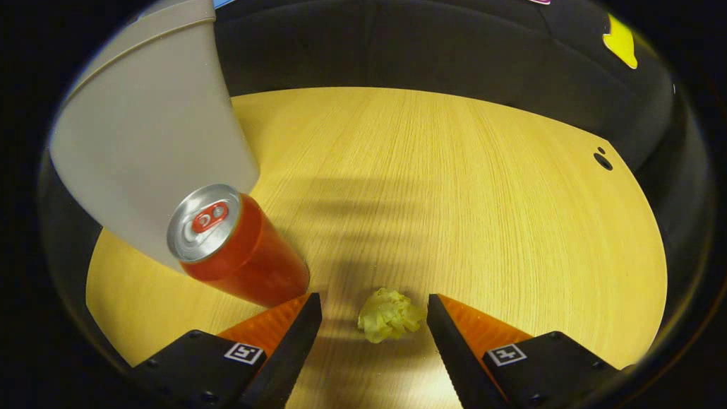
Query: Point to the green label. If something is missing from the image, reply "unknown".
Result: unknown
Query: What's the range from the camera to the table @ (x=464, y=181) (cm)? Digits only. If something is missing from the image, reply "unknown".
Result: 23.7
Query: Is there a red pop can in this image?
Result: yes
